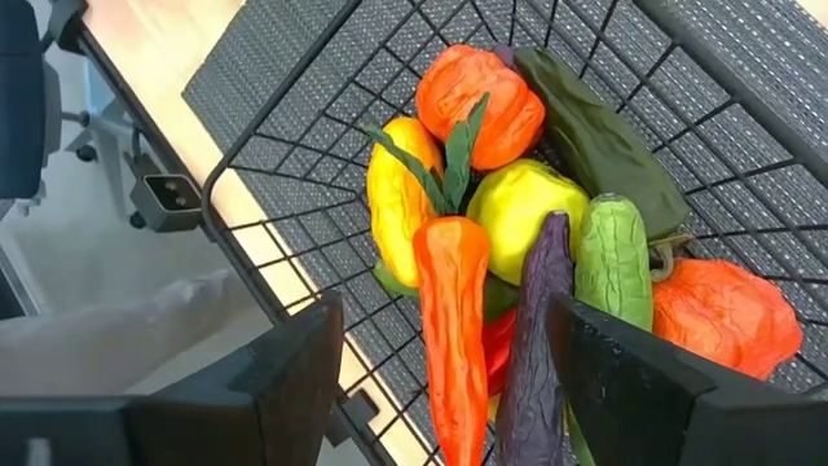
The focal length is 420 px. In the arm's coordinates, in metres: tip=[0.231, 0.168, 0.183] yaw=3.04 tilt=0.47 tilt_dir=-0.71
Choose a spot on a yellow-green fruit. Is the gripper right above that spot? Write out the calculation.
Yellow-green fruit: at (525, 212)
Going straight down, the gripper lands at: (521, 250)
Gap right in the image ≈ 0.002 m
Gap up in the image ≈ 0.019 m
Image right, in the arm's axes = (cos(yaw), sin(yaw)) = (cos(3.04), sin(3.04)) = (-0.995, 0.101)
Image up, in the arm's axes = (-sin(yaw), cos(yaw)) = (-0.101, -0.995)
Move = gap right * image right + gap up * image up = 0.002 * (-0.995, 0.101) + 0.019 * (-0.101, -0.995) = (-0.004, -0.019) m
Target = tip + move = (0.231, 0.168) + (-0.004, -0.019) = (0.227, 0.149) m
Distance to move = sqrt((-0.004)^2 + (-0.019)^2) = 0.019 m
Lined up (within 0.02 m)? 0.019 < 0.02, so yes
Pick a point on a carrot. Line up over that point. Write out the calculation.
Carrot: at (456, 322)
Going straight down, the gripper lands at: (521, 250)
Gap right in the image ≈ -0.028 m
Gap up in the image ≈ -0.037 m
Image right, in the arm's axes = (cos(yaw), sin(yaw)) = (cos(3.04), sin(3.04)) = (-0.995, 0.101)
Image up, in the arm's axes = (-sin(yaw), cos(yaw)) = (-0.101, -0.995)
Move = gap right * image right + gap up * image up = -0.028 * (-0.995, 0.101) + (-0.037) * (-0.101, -0.995) = (0.032, 0.034) m
Target = tip + move = (0.231, 0.168) + (0.032, 0.034) = (0.263, 0.202) m
Distance to move = sqrt(0.032^2 + 0.034^2) = 0.047 m
Lined up already (within 0.02 m)? 0.047 >= 0.02, so no
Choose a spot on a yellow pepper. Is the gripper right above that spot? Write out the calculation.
Yellow pepper: at (392, 188)
Going straight down, the gripper lands at: (521, 250)
Gap right in the image ≈ -0.078 m
Gap up in the image ≈ 0.032 m
Image right, in the arm's axes = (cos(yaw), sin(yaw)) = (cos(3.04), sin(3.04)) = (-0.995, 0.101)
Image up, in the arm's axes = (-sin(yaw), cos(yaw)) = (-0.101, -0.995)
Move = gap right * image right + gap up * image up = -0.078 * (-0.995, 0.101) + 0.032 * (-0.101, -0.995) = (0.074, -0.040) m
Target = tip + move = (0.231, 0.168) + (0.074, -0.040) = (0.305, 0.128) m
Distance to move = sqrt(0.074^2 + (-0.040)^2) = 0.084 m
Lined up (within 0.02 m)? 0.084 >= 0.02, so no
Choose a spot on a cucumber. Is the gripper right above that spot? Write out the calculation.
Cucumber: at (615, 264)
Going straight down, the gripper lands at: (521, 250)
Gap right in the image ≈ 0.044 m
Gap up in the image ≈ -0.001 m
Image right, in the arm's axes = (cos(yaw), sin(yaw)) = (cos(3.04), sin(3.04)) = (-0.995, 0.101)
Image up, in the arm's axes = (-sin(yaw), cos(yaw)) = (-0.101, -0.995)
Move = gap right * image right + gap up * image up = 0.044 * (-0.995, 0.101) + (-0.001) * (-0.101, -0.995) = (-0.044, 0.005) m
Target = tip + move = (0.231, 0.168) + (-0.044, 0.005) = (0.187, 0.173) m
Distance to move = sqrt((-0.044)^2 + 0.005^2) = 0.044 m
Lined up (within 0.02 m)? 0.044 >= 0.02, so no
